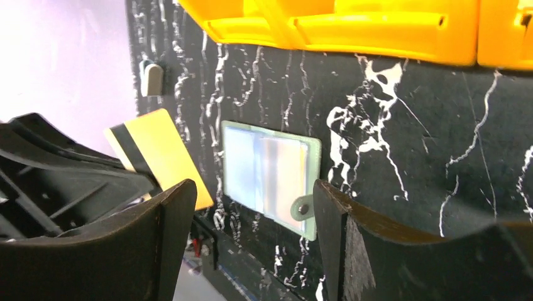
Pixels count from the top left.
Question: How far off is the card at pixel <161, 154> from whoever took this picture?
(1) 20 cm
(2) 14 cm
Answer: 1

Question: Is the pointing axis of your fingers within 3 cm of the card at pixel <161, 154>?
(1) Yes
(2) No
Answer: 2

